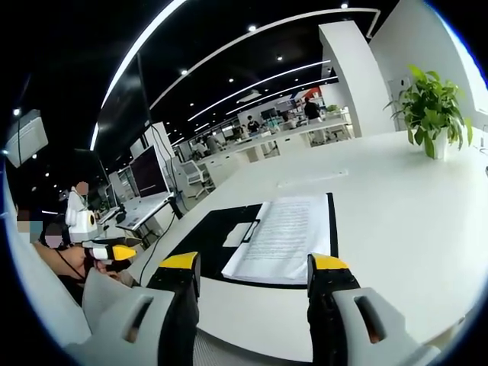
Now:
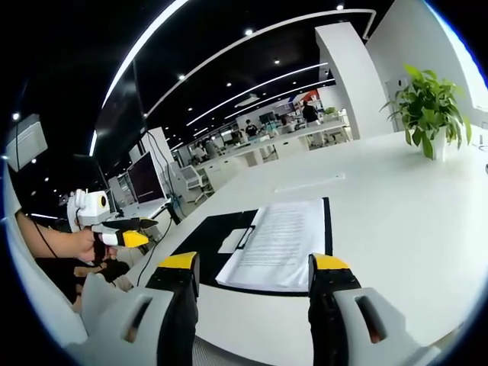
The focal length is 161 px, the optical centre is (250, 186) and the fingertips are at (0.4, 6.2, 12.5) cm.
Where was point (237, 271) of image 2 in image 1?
[243, 265]
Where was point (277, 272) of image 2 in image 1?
[283, 265]
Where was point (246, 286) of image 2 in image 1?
[252, 279]
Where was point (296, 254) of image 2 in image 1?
[302, 247]
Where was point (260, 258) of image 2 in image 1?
[266, 251]
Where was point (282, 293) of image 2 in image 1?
[288, 286]
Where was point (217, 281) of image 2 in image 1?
[223, 275]
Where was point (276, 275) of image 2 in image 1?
[282, 268]
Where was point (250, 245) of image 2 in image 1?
[255, 238]
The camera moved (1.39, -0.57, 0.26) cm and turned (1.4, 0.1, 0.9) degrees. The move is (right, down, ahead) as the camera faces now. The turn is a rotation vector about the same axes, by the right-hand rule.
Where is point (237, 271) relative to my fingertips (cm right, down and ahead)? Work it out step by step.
Match in image 1: (243, 265)
Lens distortion: small
Without the rotation = (243, 265) rotated by (-1.4, -0.1, -0.9) degrees = (244, 270)
Shift in x = 244 - 237 = 7 px, too small to triangulate
Depth by eye ≈ 29.9 cm
Right of the camera ≈ -2.8 cm
Down from the camera ≈ 17.6 cm
Offset = (right, down, depth) - fingertips = (-2.8, 17.6, 29.9) - (0.4, 6.2, 12.5) = (-3.2, 11.4, 17.4) cm
If I closed now, would that point be between the fingertips? no
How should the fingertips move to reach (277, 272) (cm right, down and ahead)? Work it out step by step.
Match in image 1: (283, 265)
Lens distortion: too large to triangulate
Depth by eye ≈ 26.0 cm
Right of the camera ≈ 4.8 cm
Down from the camera ≈ 15.6 cm
Offset = (right, down, depth) - fingertips = (4.8, 15.6, 26.0) - (0.4, 6.2, 12.5) = (4.4, 9.4, 13.5) cm
If I closed now, would that point be between the fingertips? no
